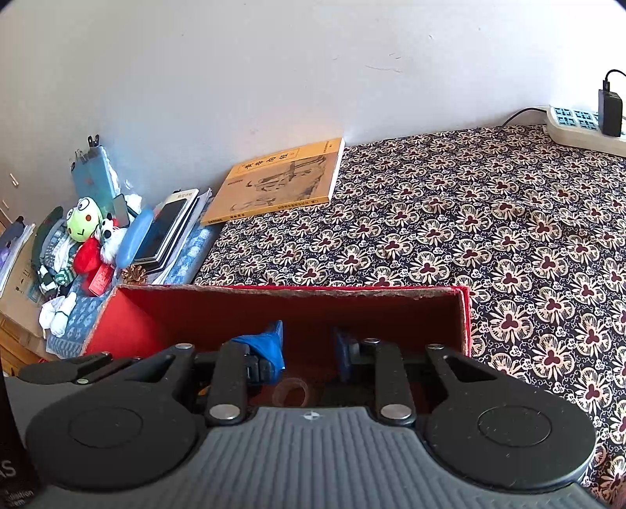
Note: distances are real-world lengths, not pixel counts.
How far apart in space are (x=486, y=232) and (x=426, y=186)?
0.112m

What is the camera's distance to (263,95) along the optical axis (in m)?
0.467

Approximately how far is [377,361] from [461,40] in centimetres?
47.4

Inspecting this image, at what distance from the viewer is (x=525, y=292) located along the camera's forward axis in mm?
212

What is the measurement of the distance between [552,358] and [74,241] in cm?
102.4

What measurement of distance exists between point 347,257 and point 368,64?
1.036ft

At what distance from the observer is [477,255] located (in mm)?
259

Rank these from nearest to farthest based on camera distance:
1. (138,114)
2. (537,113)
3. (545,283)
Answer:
(545,283) → (537,113) → (138,114)

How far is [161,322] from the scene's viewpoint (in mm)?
240

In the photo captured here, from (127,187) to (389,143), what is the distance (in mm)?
671

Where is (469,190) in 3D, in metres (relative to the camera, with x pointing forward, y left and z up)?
(0.320, -0.195, 0.080)

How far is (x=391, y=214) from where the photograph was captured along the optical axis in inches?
13.60

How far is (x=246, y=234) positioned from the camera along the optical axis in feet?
1.421

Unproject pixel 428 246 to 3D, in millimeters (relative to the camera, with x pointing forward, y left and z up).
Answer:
(293, -122, 9)

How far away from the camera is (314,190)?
0.421m

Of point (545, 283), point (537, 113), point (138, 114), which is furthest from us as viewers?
point (138, 114)

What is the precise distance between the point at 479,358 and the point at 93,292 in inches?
28.64

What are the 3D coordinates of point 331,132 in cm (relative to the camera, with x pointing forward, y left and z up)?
(50.1, -3.5, 22.2)

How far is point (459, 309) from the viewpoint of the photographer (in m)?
0.104

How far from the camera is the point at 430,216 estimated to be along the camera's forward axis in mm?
318

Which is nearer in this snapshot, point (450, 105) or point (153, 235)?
point (450, 105)

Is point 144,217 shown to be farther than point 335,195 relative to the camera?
Yes

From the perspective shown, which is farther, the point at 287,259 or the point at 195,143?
the point at 195,143
